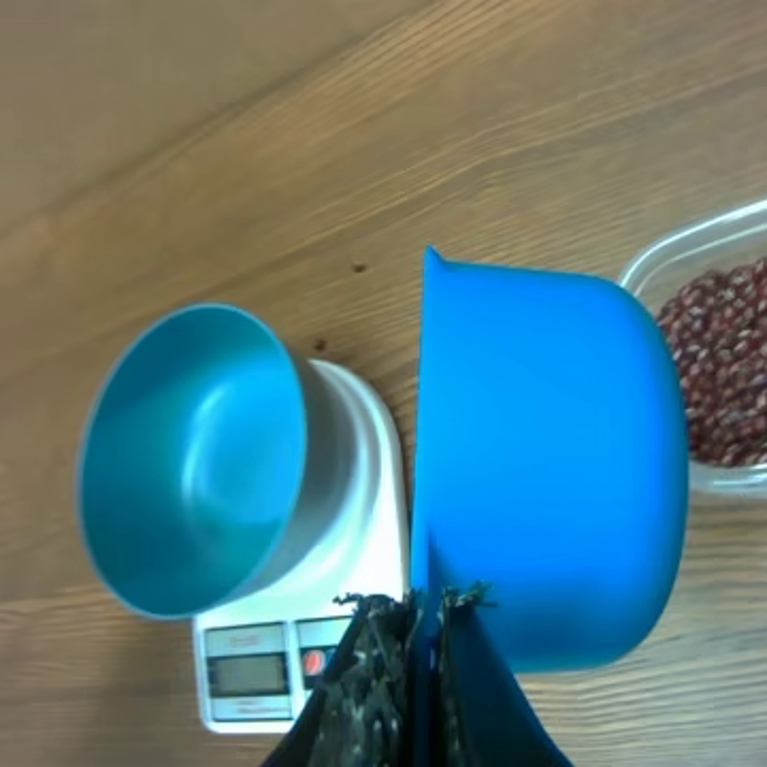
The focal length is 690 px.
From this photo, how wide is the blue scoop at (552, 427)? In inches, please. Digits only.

1.7

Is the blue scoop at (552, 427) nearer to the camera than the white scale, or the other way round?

blue scoop

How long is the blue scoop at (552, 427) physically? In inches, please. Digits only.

2.6

